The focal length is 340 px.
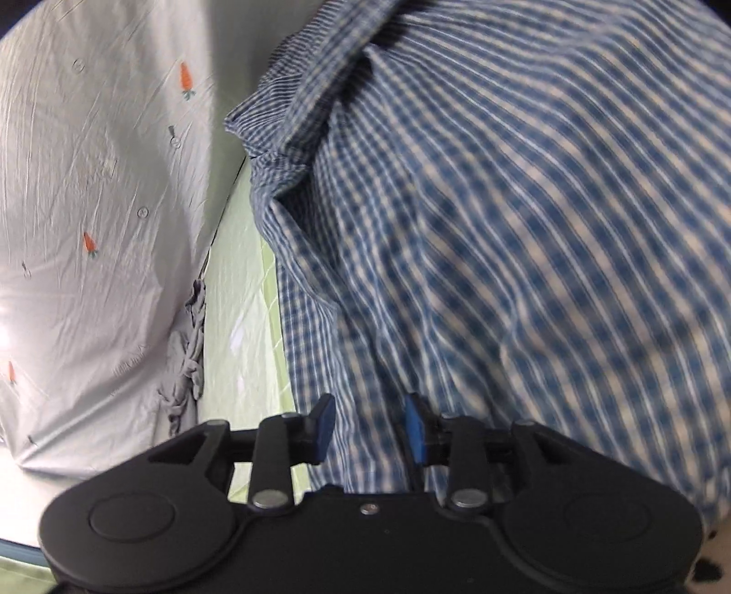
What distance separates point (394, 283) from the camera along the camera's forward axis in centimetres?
16.9

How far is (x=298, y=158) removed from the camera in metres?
0.295

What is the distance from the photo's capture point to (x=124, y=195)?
1.805 feet

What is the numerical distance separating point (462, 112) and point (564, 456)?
16.3 cm

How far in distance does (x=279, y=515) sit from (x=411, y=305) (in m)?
0.124

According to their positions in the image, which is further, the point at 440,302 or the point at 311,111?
the point at 311,111

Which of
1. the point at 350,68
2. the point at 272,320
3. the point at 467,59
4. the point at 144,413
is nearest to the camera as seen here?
the point at 467,59

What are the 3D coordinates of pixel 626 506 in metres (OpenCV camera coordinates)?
(0.048, 0.036, 0.043)

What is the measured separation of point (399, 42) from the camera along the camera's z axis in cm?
20.4

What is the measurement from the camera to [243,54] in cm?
40.8

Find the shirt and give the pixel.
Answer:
(503, 228)

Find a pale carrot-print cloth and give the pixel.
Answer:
(92, 182)

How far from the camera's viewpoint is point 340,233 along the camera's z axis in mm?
206

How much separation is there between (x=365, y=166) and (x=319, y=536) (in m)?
0.211

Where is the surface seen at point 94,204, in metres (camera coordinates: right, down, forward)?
(-0.612, -0.245, 0.526)

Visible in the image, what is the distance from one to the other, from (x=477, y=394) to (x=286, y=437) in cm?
7.6

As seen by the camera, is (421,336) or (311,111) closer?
(421,336)

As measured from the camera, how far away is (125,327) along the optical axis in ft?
2.355

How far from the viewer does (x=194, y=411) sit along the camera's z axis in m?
0.657
